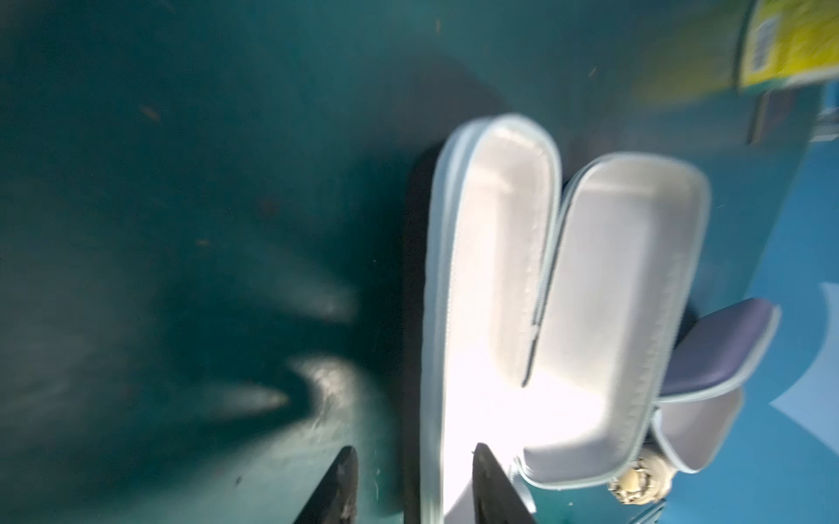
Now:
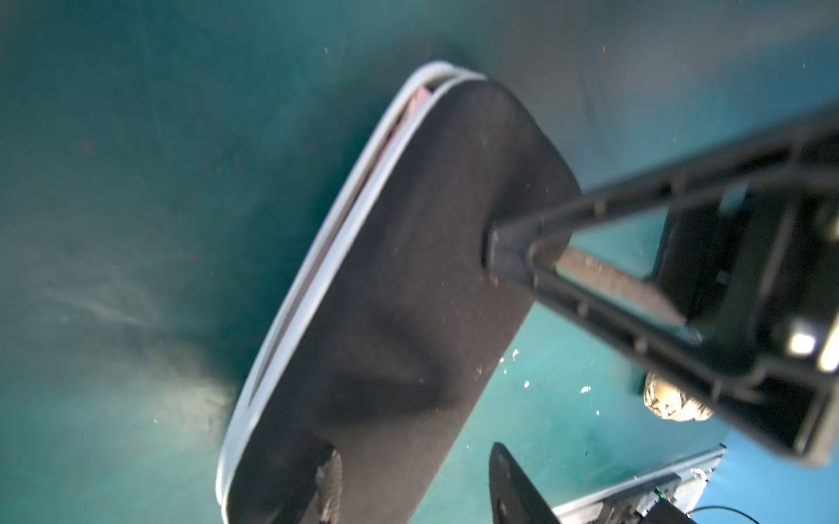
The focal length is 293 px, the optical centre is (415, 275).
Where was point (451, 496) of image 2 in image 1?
out of view
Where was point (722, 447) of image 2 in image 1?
[663, 501]
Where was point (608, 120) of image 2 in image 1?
hidden
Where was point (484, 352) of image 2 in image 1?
moved
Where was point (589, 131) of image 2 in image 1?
hidden
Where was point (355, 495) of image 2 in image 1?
out of view
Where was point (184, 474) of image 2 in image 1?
out of view
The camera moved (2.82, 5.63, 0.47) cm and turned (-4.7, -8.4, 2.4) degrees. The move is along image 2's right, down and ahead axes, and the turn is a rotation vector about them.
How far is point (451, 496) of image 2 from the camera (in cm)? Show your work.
In image 1: out of view, so can't triangulate
Depth ~ 20.9 cm
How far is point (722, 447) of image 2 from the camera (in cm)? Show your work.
In image 1: (663, 501)
Lens distortion: small, but non-square pixels can throw off triangulation
Depth ~ 51.5 cm
